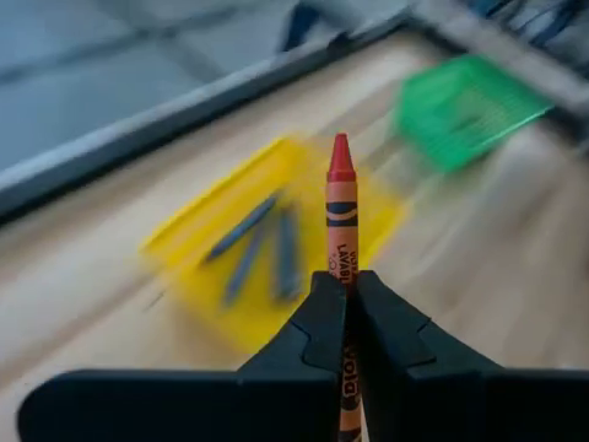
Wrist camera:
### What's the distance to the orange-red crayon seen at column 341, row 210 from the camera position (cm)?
Close to 9.7 cm.

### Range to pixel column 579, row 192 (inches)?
Estimated at 18.0 in.

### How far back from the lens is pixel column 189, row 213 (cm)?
It's about 25.4 cm away.

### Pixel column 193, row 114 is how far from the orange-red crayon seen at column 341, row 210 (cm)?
The distance is about 30.0 cm.

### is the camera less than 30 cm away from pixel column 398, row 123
no

